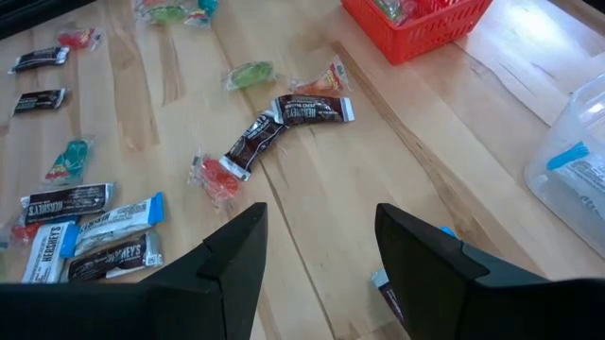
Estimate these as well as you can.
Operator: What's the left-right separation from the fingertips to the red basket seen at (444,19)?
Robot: Right: 4.5 in
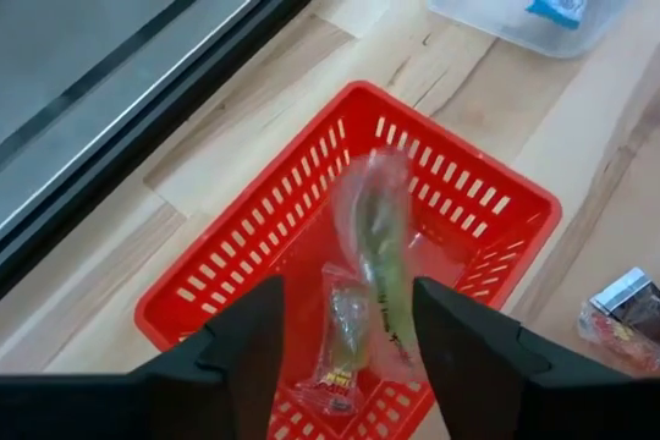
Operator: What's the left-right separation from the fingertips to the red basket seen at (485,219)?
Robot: Right: 2.9 in
